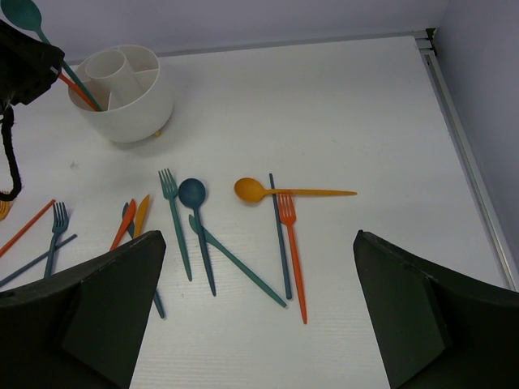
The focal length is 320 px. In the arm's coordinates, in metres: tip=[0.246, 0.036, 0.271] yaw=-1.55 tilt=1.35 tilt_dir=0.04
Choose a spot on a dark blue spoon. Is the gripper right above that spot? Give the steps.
Dark blue spoon: at (191, 190)
Where the gripper would land: (280, 316)
Gap right in the picture ≈ -0.125 m
Gap up in the picture ≈ 0.176 m
Picture right, in the arm's axes = (cos(yaw), sin(yaw)) = (cos(-1.55), sin(-1.55)) = (0.021, -1.000)
Picture up, in the arm's axes = (-sin(yaw), cos(yaw)) = (1.000, 0.021)
Move = gap right × picture right + gap up × picture up = -0.125 × (0.021, -1.000) + 0.176 × (1.000, 0.021) = (0.173, 0.129) m
Target = tip + move = (0.246, 0.036) + (0.173, 0.129) = (0.419, 0.165) m
Distance to move = √(0.173² + 0.129²) = 0.216 m
Lined up (within 0.02 m)? 0.216 ≥ 0.02, so no
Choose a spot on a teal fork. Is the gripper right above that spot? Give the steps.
Teal fork: at (170, 190)
Where the gripper would land: (280, 316)
Gap right in the picture ≈ -0.163 m
Gap up in the picture ≈ 0.184 m
Picture right, in the arm's axes = (cos(yaw), sin(yaw)) = (cos(-1.55), sin(-1.55)) = (0.021, -1.000)
Picture up, in the arm's axes = (-sin(yaw), cos(yaw)) = (1.000, 0.021)
Move = gap right × picture right + gap up × picture up = -0.163 × (0.021, -1.000) + 0.184 × (1.000, 0.021) = (0.181, 0.167) m
Target = tip + move = (0.246, 0.036) + (0.181, 0.167) = (0.427, 0.203) m
Distance to move = √(0.181² + 0.167²) = 0.246 m
Lined up (within 0.02 m)? 0.246 ≥ 0.02, so no
